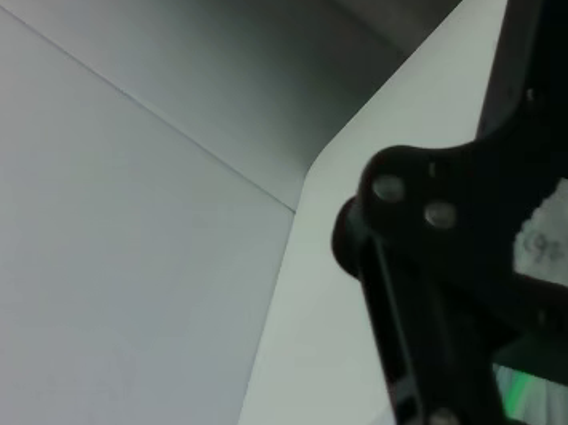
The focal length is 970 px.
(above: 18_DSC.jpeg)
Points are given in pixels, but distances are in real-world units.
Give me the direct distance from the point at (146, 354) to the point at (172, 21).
About 33.3 centimetres apart.
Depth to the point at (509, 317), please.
The point at (509, 317) sits about 14.0 centimetres away.
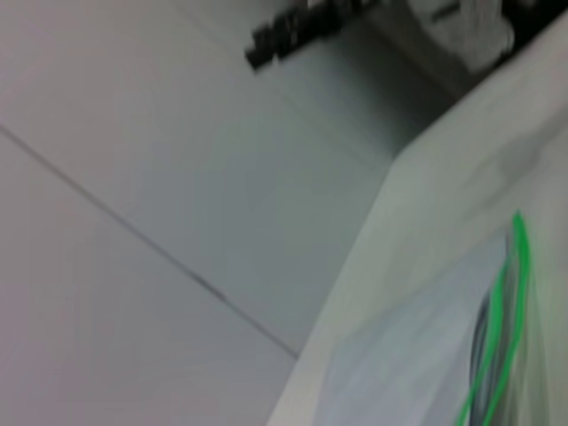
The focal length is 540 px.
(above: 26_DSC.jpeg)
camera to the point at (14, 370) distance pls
Close to 49.9 centimetres.
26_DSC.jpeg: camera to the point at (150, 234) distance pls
That's 62.7 centimetres.
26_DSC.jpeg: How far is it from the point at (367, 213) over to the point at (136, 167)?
Roughly 35.0 centimetres.
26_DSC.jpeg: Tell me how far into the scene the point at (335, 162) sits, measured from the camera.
Maybe 83.6 centimetres.
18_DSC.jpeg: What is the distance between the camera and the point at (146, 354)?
I'd say 61.3 centimetres.
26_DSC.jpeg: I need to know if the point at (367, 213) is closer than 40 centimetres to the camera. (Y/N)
N
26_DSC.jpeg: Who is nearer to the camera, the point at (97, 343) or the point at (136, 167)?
It's the point at (97, 343).
